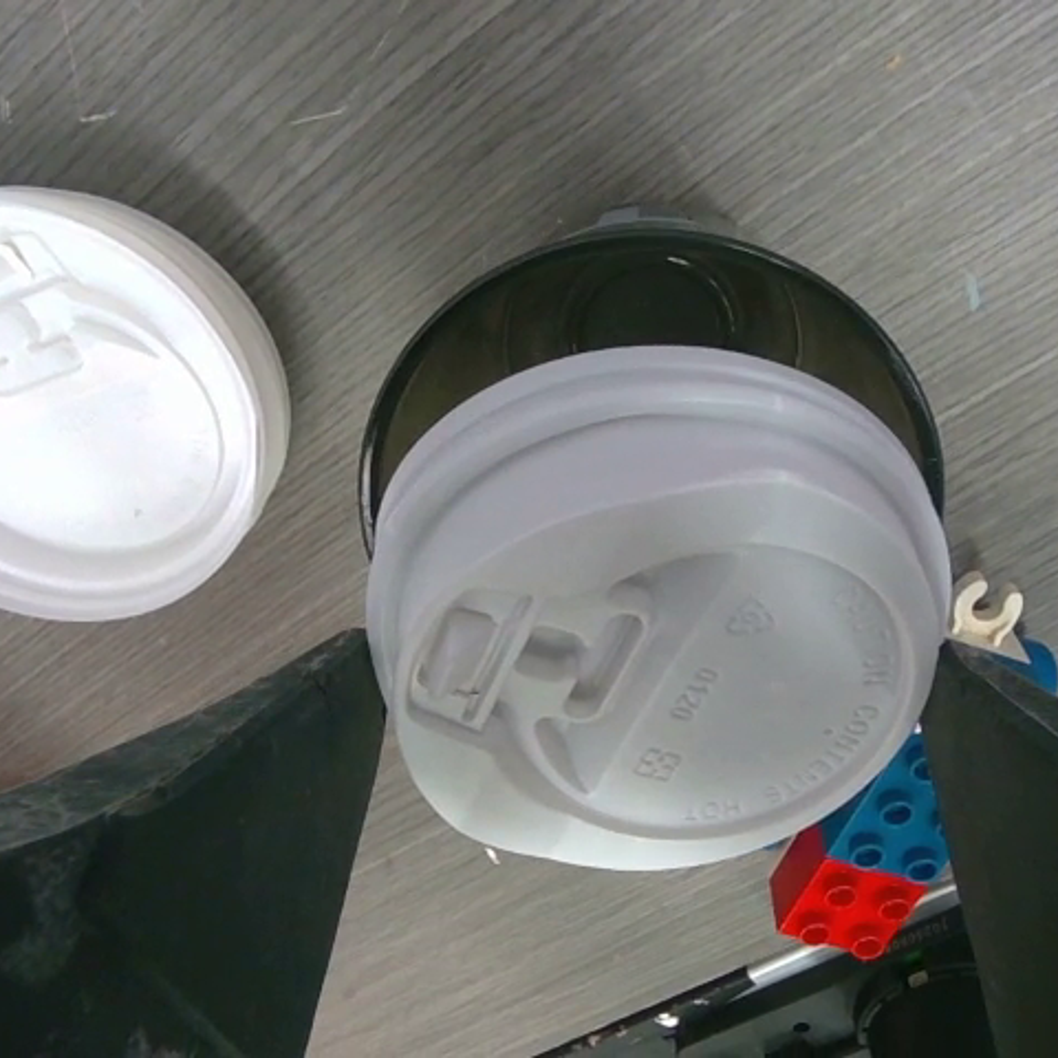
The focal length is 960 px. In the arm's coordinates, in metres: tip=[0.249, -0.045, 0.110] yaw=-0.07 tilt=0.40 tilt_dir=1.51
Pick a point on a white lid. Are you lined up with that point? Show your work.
White lid: pixel (657, 567)
Spot straight below the gripper: (650, 656)
Error right in the picture ~ 0.001 m
Error up in the picture ~ 0.023 m
Picture right, in the arm's axes = (cos(yaw), sin(yaw)) = (cos(-0.07), sin(-0.07)) = (0.998, -0.070)
Picture up, in the arm's axes = (-sin(yaw), cos(yaw)) = (0.070, 0.998)
Move = error right * picture right + error up * picture up = 0.001 * (0.998, -0.070) + 0.023 * (0.070, 0.998) = (0.003, 0.023) m
Target = tip + move = (0.249, -0.045) + (0.003, 0.023) = (0.252, -0.022) m
Length of the move = sqrt(0.003**2 + 0.023**2) = 0.023 m
Lined up (within 0.02 m)? 0.023 >= 0.02, so no
